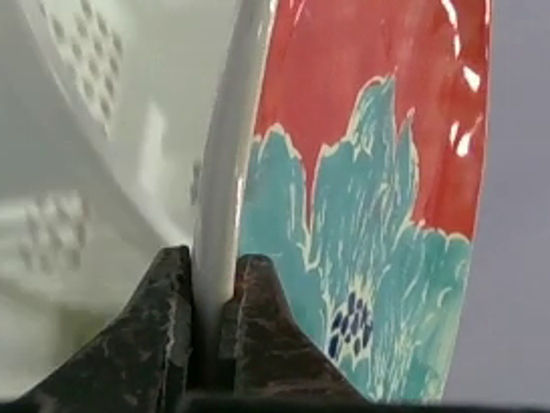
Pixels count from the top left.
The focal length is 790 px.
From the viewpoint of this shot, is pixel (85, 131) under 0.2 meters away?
No.
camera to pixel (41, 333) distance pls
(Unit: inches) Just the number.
19.8
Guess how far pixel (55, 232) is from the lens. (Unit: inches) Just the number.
17.1
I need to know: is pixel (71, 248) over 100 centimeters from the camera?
No.
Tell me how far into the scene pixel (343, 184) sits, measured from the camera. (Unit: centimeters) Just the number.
20.8
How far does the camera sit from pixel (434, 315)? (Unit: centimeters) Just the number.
27.7
